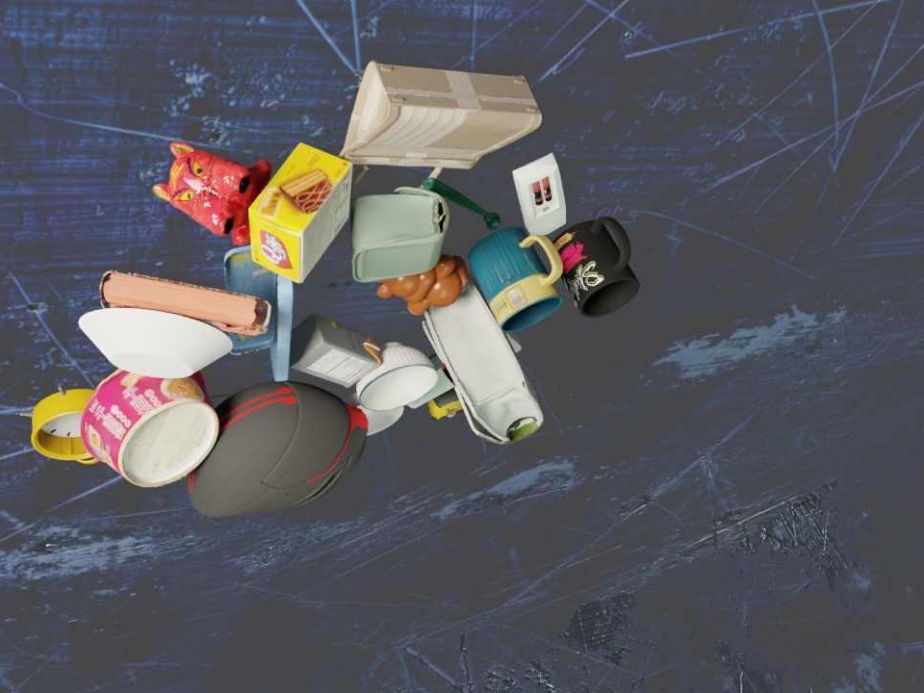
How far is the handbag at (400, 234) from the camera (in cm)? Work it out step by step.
Edge pixels: (351, 219), (449, 220)
Real span ≈ 10.8 cm
Apparent span = √((449 - 351)² + (220 - 219)²) = 98 px
Focal length ≈ 880 px
Distance = focal length · real span / apparent span = 880 · 10.8 / 98 = 97.0 cm
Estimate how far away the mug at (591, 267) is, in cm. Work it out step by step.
Edge pixels: (585, 221), (609, 314)
Real span ≈ 12.4 cm
Apparent span = √((609 - 585)² + (314 - 221)²) = 96 px
Distance = focal length · real span / apparent span = 880 · 12.4 / 96 = 113.7 cm
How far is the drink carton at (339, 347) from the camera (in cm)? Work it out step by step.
Edge pixels: (292, 332), (378, 364)
Real span ≈ 12.4 cm
Apparent span = √((378 - 292)² + (364 - 332)²) = 92 px
Distance = focal length · real span / apparent span = 880 · 12.4 / 92 = 118.6 cm
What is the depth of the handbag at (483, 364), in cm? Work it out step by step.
Edge pixels: (451, 304), (517, 441)
Real span ≈ 20.3 cm
Apparent span = √((517 - 451)² + (441 - 304)²) = 152 px
Distance = focal length · real span / apparent span = 880 · 20.3 / 152 = 117.5 cm
